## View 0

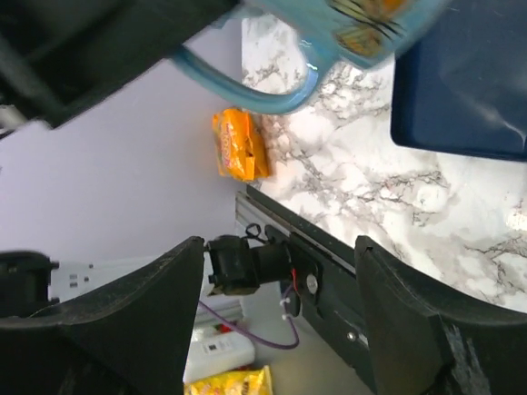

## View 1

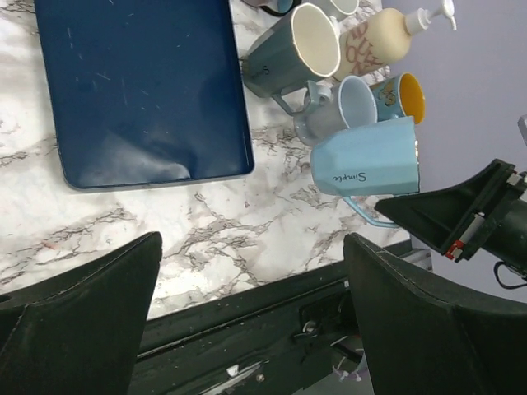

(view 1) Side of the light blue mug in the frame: right.
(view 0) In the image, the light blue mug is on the right.
